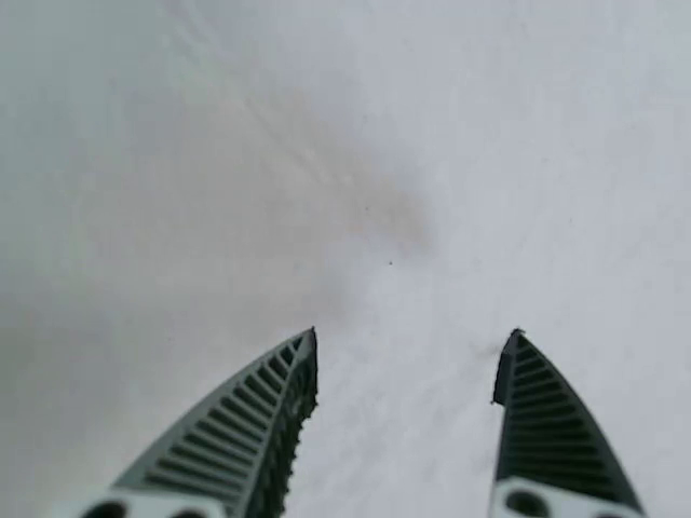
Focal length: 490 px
> I'd like the distance from the camera to the surface at (109, 191). Report lengths in inches.
It's about 5.4 inches away.
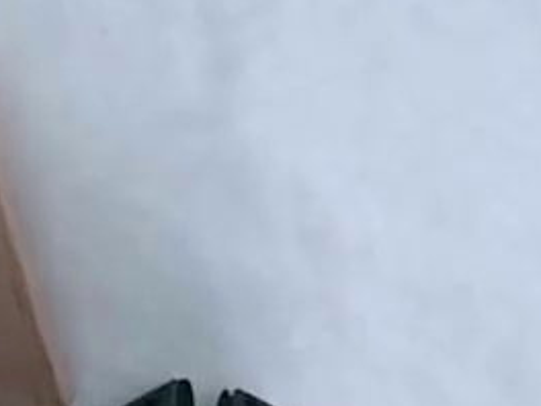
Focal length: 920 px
> I'd like the distance from the camera to the surface at (242, 158). Report lengths in inches.
It's about 4.6 inches away.
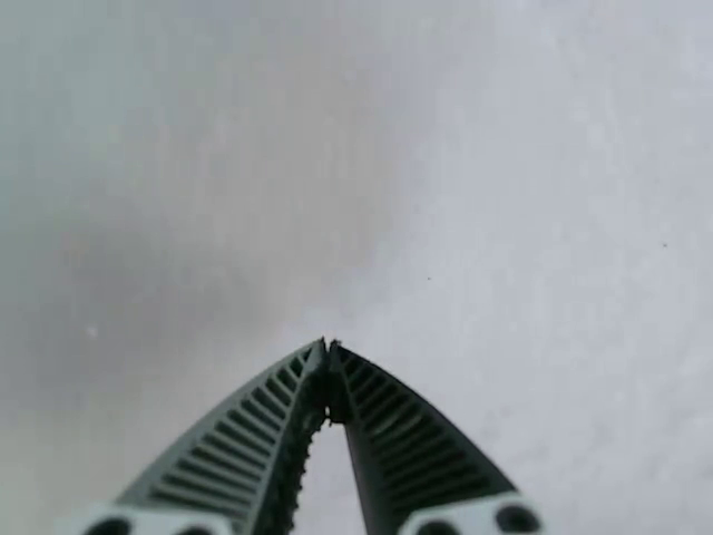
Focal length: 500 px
> I'd like the distance from the camera to the surface at (105, 429). Report lengths in inches.
It's about 5.3 inches away.
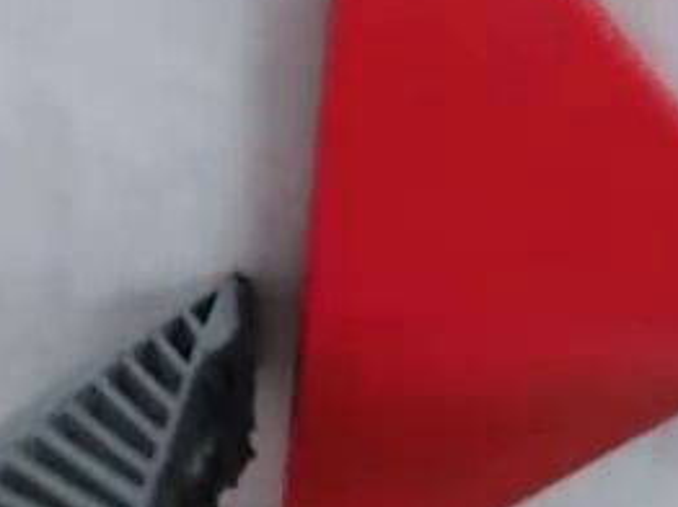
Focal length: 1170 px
> I'd like the distance from the camera to the surface at (448, 120). Report lengths in inches.
It's about 3.9 inches away.
